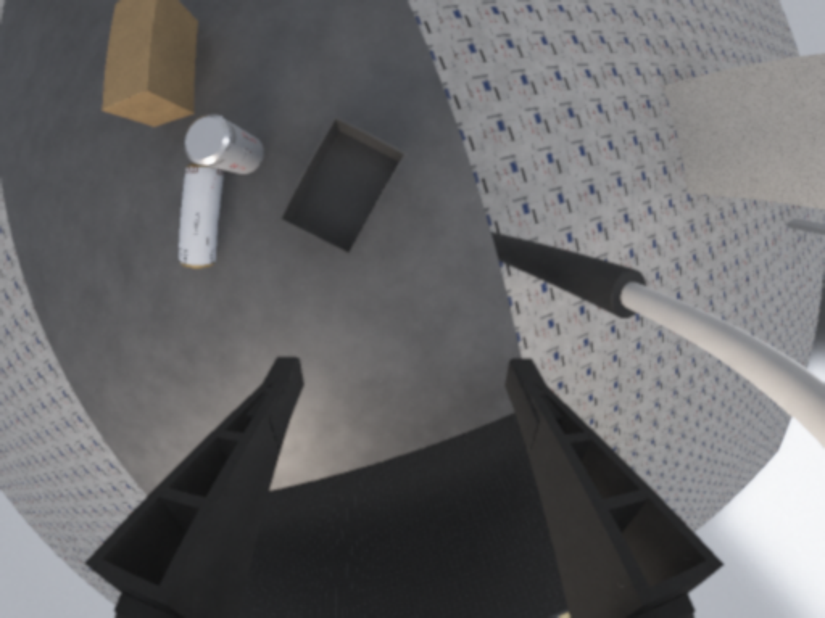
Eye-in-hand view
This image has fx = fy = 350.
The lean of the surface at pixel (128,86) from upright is 90 deg.
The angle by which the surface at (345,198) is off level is 0 deg.
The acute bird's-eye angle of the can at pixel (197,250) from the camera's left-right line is 80 deg.
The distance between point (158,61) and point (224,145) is 17 cm.
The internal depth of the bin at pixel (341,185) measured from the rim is 7 cm.
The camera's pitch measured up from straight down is 18 deg.
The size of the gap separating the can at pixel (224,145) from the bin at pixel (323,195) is 7 cm.
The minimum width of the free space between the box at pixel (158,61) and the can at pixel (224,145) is 9 cm.
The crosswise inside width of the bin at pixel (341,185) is 9 cm.
